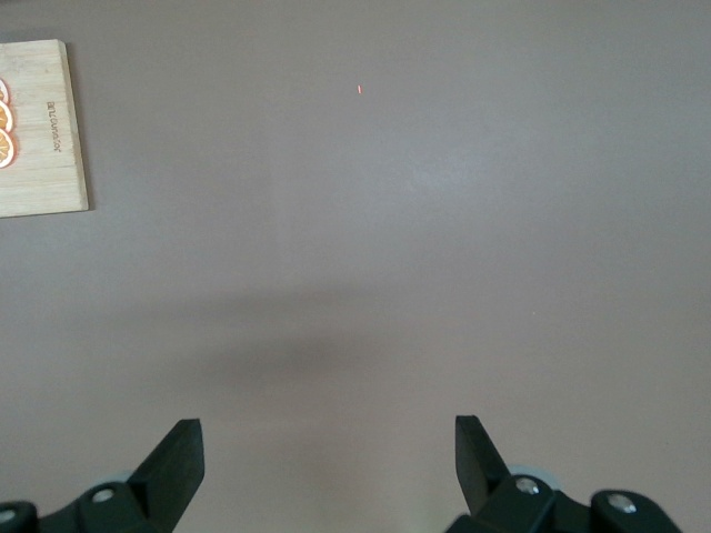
- At what distance from the camera does the cutting board near (x=43, y=132) appear?
- 61.3 cm
- In this image, is pixel (x=224, y=413) over 33 cm away from the camera? Reply YES or NO.
- YES
- Distance of pixel (x=109, y=470) from the lens?
- 67.9 cm
- does pixel (x=248, y=17) sit further than 80 cm away from the lens
Reply YES or NO.
- NO
- Measure how far pixel (x=442, y=27) and the cutting board near (x=43, y=132) are from each other.
- 58.9 cm
- Length of the straight line joining pixel (x=109, y=470) and pixel (x=248, y=17)?
- 72.4 cm
- Can you tell how far pixel (x=398, y=404) is from the camera?
- 65.7 cm
- Camera-to-pixel (x=556, y=399) range?
- 65.0 cm
